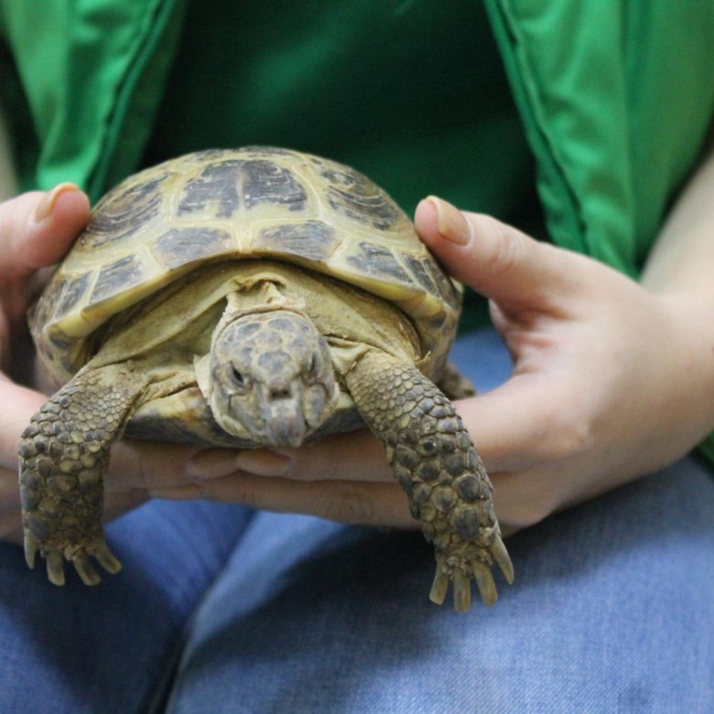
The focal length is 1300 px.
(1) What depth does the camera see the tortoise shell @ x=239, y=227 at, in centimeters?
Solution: ~40.7 centimeters
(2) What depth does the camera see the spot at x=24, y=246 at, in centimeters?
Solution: ~44.8 centimeters
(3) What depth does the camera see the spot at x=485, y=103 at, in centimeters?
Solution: ~57.3 centimeters
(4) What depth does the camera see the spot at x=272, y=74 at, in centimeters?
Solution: ~55.0 centimeters
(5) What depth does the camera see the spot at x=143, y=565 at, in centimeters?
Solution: ~49.0 centimeters
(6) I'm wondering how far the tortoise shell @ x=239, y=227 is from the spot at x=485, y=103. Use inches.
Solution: ~8.0 inches
